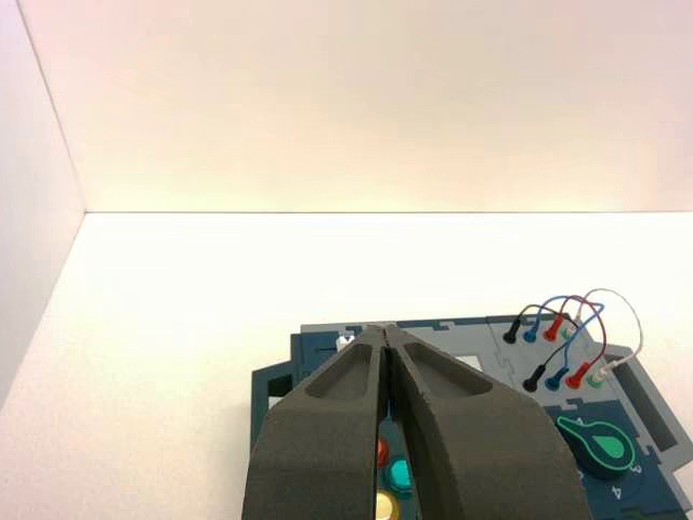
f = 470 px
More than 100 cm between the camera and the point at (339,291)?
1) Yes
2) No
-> 2
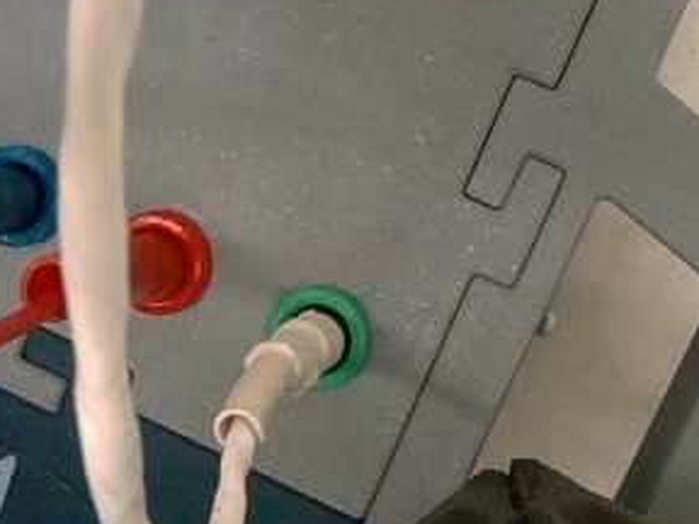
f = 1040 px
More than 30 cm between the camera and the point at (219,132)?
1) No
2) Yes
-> 1
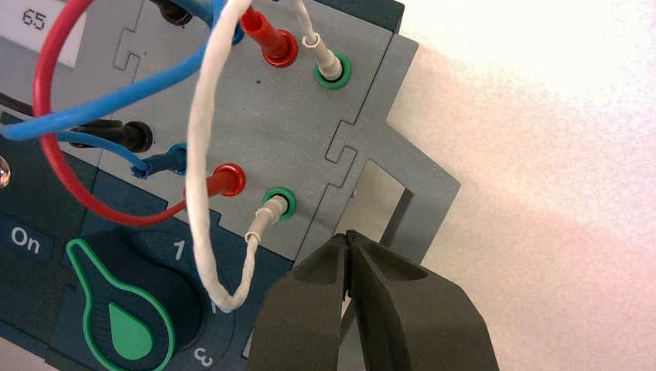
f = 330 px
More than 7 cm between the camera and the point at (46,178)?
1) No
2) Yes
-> 2
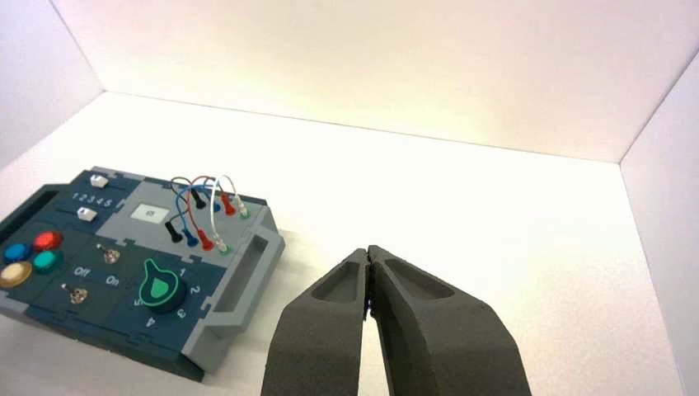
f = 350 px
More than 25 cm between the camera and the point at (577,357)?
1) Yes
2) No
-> 1
